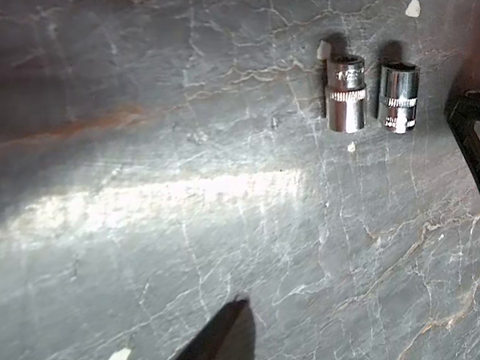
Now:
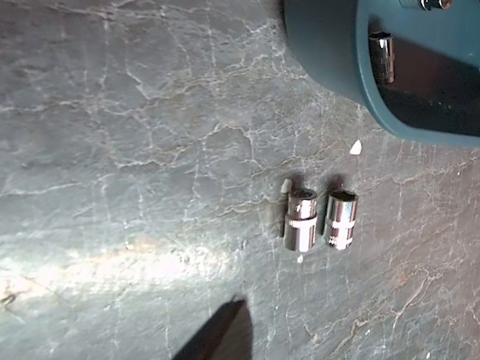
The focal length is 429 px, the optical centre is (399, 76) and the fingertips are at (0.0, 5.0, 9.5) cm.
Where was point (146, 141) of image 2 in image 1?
out of view
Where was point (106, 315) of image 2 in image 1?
[96, 201]
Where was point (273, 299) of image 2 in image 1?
[321, 194]
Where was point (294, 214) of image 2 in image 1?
[337, 84]
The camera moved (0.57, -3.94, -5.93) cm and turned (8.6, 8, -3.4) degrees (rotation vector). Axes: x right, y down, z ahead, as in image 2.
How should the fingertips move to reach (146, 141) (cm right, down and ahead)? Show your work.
In image 1: out of view, so can't triangulate
Depth by eye ≈ 16.3 cm
Right of the camera ≈ -9.6 cm
Down from the camera ≈ 2.3 cm
From the fingertips = (right, down, depth) - fingertips = (-9.6, 2.3, 16.3) - (0.0, 5.0, 9.5) = (-9.6, -2.7, 6.8) cm
Would the fingertips close on that exact spot? no
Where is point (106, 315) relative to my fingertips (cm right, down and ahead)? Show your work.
In image 1: (96, 201)
Lens distortion: small
With the camera's turn undone = (96, 201) rotated by (-8.6, -8, 3.4) degrees = (-38, 272)
Shift in x = -38 - 106 = -144 px
Pixels from centre = -38 - 399 = -437 px
Depth = (focal length * move right - pixels from centre * move ahead) / shift = (429 * 0.57 - (-437) * (-5.93)) / (-144) = (244.53 - 2591.41) / (-144) = -2346.88 / (-144) = 16.3 cm
Right of the camera ≈ -11.2 cm
Down from the camera ≈ 8.6 cm
From the fingertips = (right, down, depth) - fingertips = (-11.2, 8.6, 16.3) - (0.0, 5.0, 9.5) = (-11.2, 3.6, 6.8) cm
Would the fingertips close on that exact spot? no
